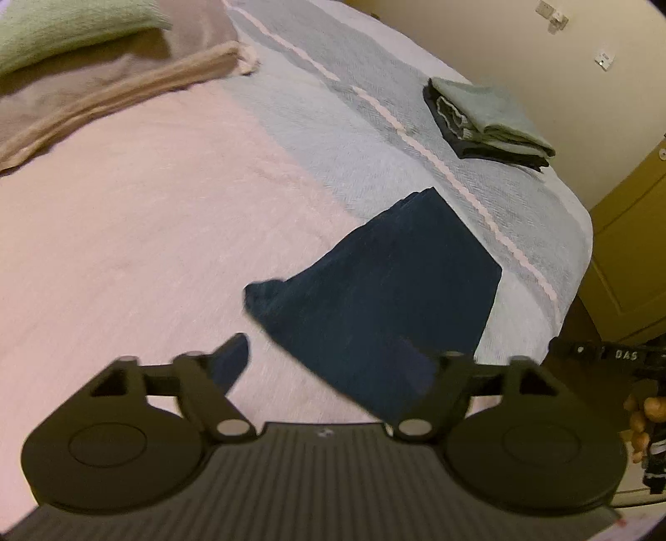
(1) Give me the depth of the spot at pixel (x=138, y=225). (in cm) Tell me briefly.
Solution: Approximately 36.6cm.
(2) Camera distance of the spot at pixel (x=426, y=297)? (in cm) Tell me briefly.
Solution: Estimated at 40.4cm.
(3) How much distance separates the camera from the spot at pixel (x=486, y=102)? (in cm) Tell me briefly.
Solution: The depth is 62.0cm.
